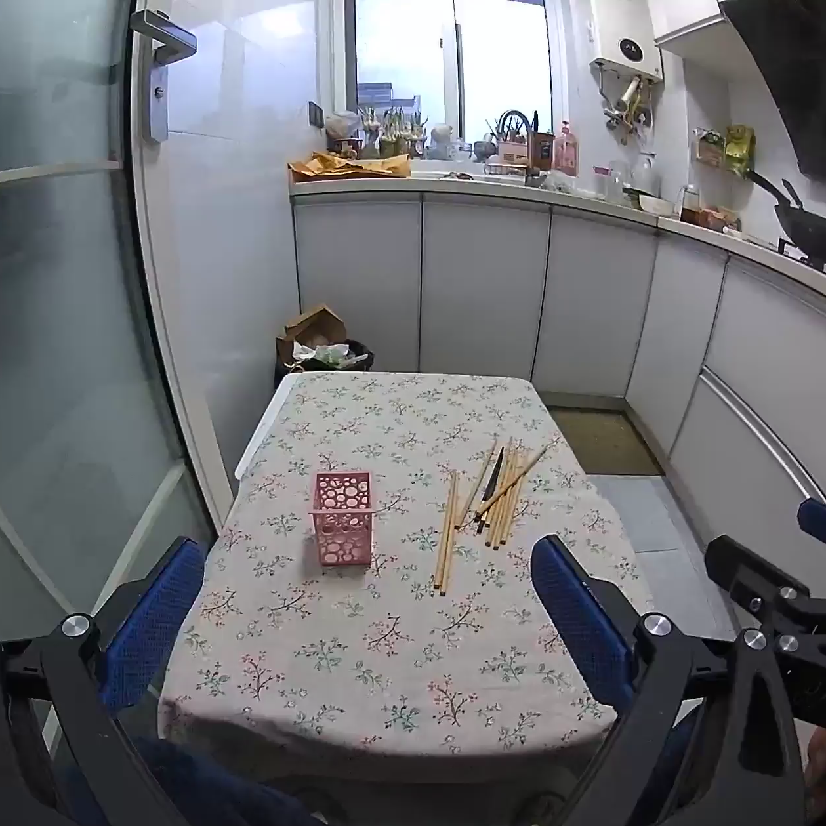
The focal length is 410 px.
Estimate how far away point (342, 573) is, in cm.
49.2
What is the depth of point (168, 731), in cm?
31.1
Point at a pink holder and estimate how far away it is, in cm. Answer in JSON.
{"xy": [334, 540], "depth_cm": 47.9}
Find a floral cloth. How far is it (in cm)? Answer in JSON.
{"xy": [298, 653], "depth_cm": 39.2}
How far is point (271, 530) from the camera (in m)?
0.550
